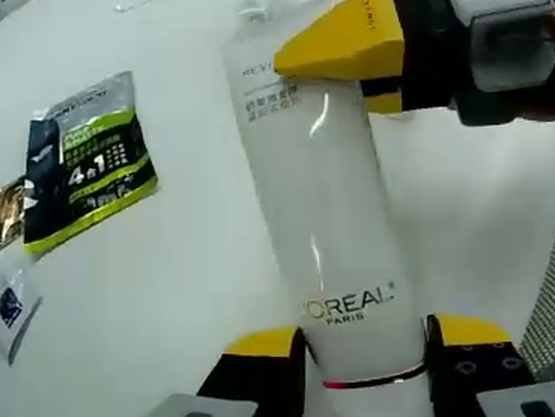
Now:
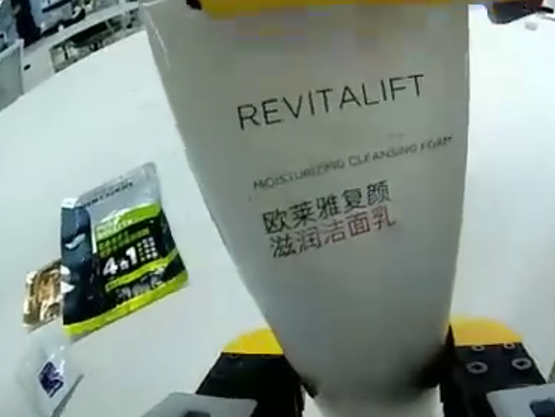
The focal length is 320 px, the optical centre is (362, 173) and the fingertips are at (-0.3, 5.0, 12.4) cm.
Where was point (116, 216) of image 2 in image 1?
[86, 124]
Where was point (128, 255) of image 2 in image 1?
[96, 163]
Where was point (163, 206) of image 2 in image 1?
[136, 112]
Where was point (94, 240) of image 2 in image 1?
[61, 150]
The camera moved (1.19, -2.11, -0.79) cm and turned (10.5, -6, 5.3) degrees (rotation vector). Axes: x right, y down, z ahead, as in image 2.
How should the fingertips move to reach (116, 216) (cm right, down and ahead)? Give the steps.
In image 1: (86, 124)
Lens distortion: too large to triangulate
Estimated depth ≈ 21.7 cm
Right of the camera ≈ -21.5 cm
Down from the camera ≈ 3.7 cm
Offset = (right, down, depth) − fingertips = (-21.5, 3.7, 21.7) − (-0.3, 5.0, 12.4) = (-21.2, -1.3, 9.3) cm
Between the fingers? no
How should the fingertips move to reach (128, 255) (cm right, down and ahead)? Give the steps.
In image 1: (96, 163)
Lens distortion: too large to triangulate
Estimated depth ≈ 19.2 cm
Right of the camera ≈ -18.0 cm
Down from the camera ≈ 6.3 cm
Offset = (right, down, depth) − fingertips = (-18.0, 6.3, 19.2) − (-0.3, 5.0, 12.4) = (-17.7, 1.3, 6.8) cm
Between the fingers? no
